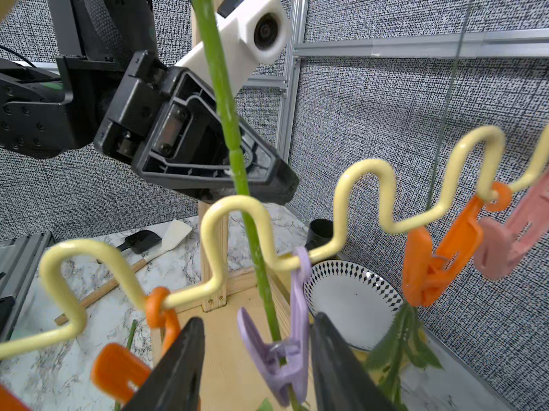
[request] Which is closer to where the photo was taken from, the patterned plate near <351, 302> or the point at <272, 139>?
[reply] Pretty sure it's the patterned plate near <351, 302>.
[request] Which is closer to where the photo was taken from, the point at <202, 327> or the point at <80, 388>?
[reply] Pretty sure it's the point at <202, 327>.
[request] Which is closer to where the photo was taken from, the point at <478, 118> or the point at <72, 208>?
[reply] Pretty sure it's the point at <478, 118>.
[request] Which is closer to where the photo was taken from, the point at <474, 110> or the point at <263, 93>?
[reply] Pretty sure it's the point at <474, 110>.
